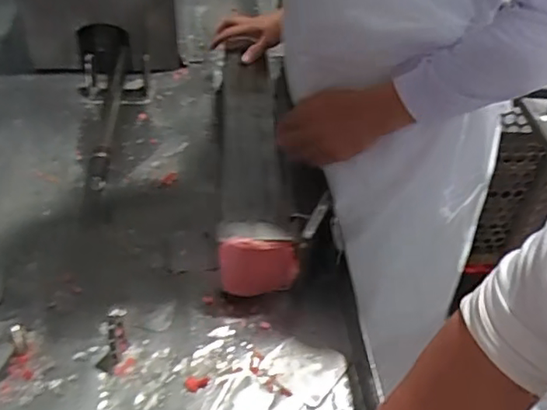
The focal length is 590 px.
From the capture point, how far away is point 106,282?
803mm

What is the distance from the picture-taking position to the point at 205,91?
1.173 metres

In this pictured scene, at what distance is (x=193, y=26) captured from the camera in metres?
1.390

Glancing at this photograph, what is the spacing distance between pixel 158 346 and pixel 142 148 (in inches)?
16.00

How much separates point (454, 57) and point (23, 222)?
63.4 cm

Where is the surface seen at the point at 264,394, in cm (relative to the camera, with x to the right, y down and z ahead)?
(-1.1, 22.4, 69.4)

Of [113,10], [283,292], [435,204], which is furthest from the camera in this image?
[113,10]

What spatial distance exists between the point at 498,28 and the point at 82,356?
620 millimetres

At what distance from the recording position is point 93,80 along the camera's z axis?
3.618 ft

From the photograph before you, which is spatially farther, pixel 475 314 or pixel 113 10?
pixel 113 10

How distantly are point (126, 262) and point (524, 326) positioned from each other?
23.13 inches

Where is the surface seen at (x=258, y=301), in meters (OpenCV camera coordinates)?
(-0.020, 0.130, 0.784)

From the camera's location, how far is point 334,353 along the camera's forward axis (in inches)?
28.93

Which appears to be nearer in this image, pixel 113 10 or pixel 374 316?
pixel 374 316

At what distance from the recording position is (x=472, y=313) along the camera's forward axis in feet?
1.387

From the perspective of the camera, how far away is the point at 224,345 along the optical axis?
736mm

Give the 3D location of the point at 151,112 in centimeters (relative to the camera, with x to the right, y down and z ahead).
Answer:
(-22.8, -17.2, 109.6)

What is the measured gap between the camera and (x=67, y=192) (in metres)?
0.910

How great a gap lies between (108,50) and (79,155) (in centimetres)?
32.6

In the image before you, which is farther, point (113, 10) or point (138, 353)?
point (113, 10)

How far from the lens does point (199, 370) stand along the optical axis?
0.702 m

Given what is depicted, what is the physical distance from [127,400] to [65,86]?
0.693m

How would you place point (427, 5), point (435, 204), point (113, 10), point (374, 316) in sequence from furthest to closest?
point (113, 10) → point (374, 316) → point (435, 204) → point (427, 5)
